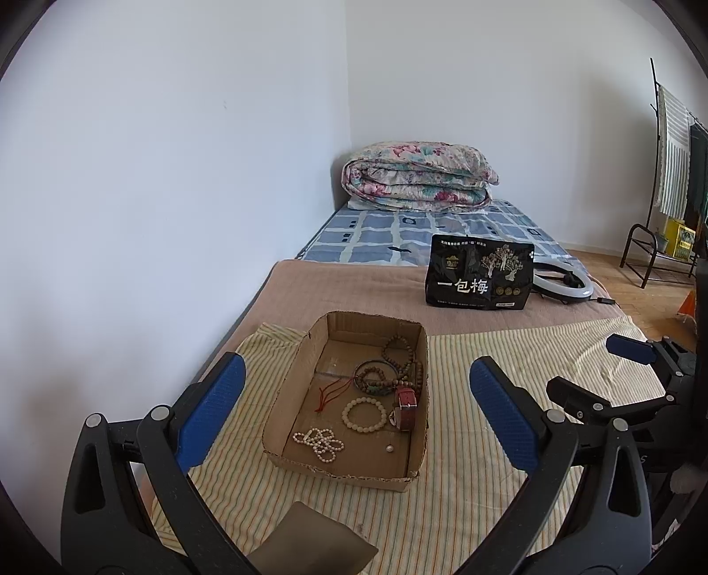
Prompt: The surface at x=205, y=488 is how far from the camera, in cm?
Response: About 22.8 cm.

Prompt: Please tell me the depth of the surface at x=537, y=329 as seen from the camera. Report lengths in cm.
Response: About 46.2 cm.

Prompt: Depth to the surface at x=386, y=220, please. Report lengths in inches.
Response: About 44.0 in.

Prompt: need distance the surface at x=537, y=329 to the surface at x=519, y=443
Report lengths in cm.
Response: About 51.5 cm.

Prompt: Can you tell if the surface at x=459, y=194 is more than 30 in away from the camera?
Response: Yes.

